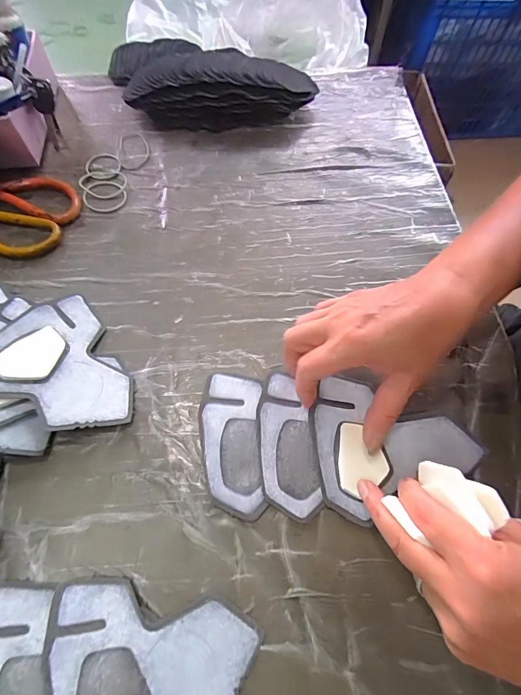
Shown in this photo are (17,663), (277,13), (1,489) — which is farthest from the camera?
(277,13)

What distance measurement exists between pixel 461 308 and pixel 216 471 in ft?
0.68

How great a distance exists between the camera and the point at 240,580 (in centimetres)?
25.2

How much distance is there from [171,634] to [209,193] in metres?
0.40

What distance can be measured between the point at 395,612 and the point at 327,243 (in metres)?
0.32

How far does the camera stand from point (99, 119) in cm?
44.7

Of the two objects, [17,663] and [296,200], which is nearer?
[17,663]

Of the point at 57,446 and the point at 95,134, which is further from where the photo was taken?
the point at 95,134

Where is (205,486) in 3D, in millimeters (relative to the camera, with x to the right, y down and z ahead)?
(-42, 106, 278)

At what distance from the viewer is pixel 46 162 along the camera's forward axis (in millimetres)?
422

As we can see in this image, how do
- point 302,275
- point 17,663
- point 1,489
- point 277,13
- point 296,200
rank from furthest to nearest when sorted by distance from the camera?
point 277,13, point 296,200, point 302,275, point 1,489, point 17,663

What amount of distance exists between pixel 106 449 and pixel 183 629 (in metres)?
0.14

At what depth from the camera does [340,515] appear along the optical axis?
0.878 feet

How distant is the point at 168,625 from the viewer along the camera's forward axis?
9.35 inches

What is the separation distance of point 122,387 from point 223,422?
3.63 inches

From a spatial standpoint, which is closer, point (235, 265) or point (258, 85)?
point (235, 265)

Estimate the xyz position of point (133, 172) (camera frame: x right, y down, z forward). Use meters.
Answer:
(-0.147, -0.204, 0.415)

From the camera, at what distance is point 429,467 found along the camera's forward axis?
0.24 meters

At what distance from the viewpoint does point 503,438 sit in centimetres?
28.5

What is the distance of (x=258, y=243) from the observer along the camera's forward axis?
1.248 feet

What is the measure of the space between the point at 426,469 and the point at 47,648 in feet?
0.88

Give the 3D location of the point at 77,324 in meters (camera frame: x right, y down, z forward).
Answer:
(-0.166, -0.021, 0.324)

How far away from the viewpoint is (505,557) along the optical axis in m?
0.19
